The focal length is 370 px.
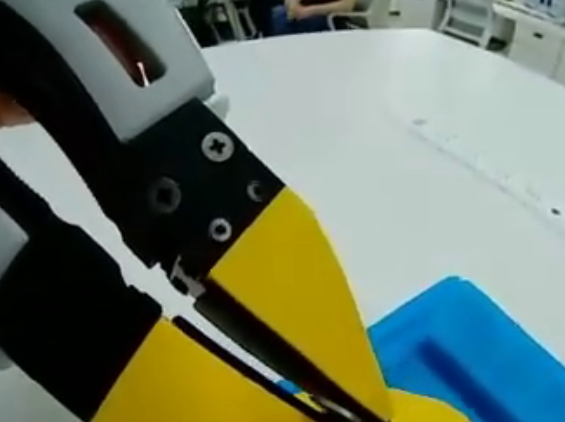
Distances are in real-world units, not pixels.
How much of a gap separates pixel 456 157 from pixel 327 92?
217mm

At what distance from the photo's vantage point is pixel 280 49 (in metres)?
0.70

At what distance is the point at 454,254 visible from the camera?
0.859 feet

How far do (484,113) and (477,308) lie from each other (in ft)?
1.36

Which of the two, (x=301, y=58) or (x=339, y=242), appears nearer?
(x=339, y=242)

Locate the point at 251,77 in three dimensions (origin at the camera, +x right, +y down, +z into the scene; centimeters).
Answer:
(-5.6, -21.3, 56.2)

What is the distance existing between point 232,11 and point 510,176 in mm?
2148

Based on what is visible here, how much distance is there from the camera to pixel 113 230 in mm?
290

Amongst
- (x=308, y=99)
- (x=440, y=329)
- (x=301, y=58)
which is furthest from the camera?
(x=301, y=58)

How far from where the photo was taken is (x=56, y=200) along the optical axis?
32.2 centimetres

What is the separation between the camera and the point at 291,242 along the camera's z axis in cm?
6.2

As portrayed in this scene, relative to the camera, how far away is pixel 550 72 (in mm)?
1838

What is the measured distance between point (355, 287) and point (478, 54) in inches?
32.80

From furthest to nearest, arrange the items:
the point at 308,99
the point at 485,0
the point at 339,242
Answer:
the point at 485,0, the point at 308,99, the point at 339,242

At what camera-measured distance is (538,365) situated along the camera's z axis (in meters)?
0.14

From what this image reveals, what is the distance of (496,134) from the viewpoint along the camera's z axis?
16.68 inches

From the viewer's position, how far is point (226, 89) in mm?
521

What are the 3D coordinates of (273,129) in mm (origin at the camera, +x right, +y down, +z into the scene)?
(-12, -94, 418)

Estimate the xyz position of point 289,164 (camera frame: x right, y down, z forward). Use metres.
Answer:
(0.006, -0.046, 0.359)

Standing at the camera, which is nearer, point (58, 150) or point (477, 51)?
point (58, 150)

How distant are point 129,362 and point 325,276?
3.6 cm

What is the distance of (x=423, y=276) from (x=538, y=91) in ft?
2.05

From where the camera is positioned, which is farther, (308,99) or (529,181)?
(308,99)
